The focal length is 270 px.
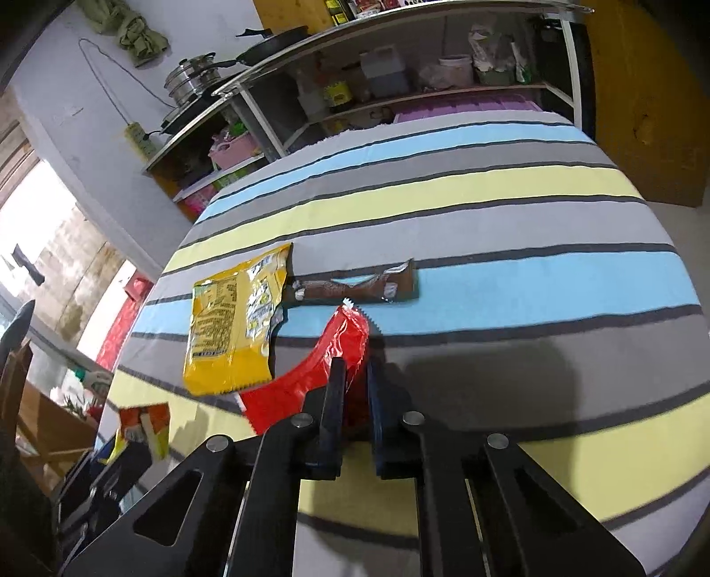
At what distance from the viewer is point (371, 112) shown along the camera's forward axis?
3.052 feet

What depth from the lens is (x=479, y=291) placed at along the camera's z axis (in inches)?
5.50

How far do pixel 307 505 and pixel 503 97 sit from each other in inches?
46.14

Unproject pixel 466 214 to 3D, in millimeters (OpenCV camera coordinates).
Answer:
(80, -59, 175)

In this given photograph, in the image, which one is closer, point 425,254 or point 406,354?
point 406,354

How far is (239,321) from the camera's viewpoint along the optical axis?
19.7 centimetres

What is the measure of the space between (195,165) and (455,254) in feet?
4.287

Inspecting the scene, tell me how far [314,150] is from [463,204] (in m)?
0.251

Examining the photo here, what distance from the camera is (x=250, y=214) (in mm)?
309

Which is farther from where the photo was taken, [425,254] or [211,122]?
[211,122]

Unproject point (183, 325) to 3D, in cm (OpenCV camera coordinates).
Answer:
(-17.1, 2.7, 23.7)

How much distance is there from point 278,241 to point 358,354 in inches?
6.27

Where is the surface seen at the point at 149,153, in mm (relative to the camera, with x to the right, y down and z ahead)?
(-976, -694, 892)

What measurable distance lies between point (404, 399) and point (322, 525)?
8.2cm

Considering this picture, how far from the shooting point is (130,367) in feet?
0.795

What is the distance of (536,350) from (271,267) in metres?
0.189

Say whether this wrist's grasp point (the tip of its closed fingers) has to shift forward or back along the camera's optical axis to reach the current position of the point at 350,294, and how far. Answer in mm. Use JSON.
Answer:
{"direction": "forward", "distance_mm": 42}

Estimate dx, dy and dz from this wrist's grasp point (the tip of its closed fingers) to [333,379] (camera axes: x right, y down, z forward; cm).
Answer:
(-0.9, -0.6, -2.9)

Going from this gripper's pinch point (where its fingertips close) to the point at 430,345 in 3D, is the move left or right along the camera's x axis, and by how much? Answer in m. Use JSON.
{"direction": "right", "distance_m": 0.038}

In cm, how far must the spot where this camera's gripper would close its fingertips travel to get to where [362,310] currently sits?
4.5

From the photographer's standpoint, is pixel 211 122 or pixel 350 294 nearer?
pixel 350 294

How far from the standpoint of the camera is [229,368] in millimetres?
170

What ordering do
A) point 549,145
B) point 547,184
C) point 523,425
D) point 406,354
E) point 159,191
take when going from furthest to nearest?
1. point 159,191
2. point 549,145
3. point 547,184
4. point 406,354
5. point 523,425

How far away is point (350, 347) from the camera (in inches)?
5.25

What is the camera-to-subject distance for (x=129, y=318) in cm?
157.2

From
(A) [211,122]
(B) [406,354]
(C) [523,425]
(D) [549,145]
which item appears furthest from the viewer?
(A) [211,122]

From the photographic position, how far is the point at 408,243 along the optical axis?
0.593ft
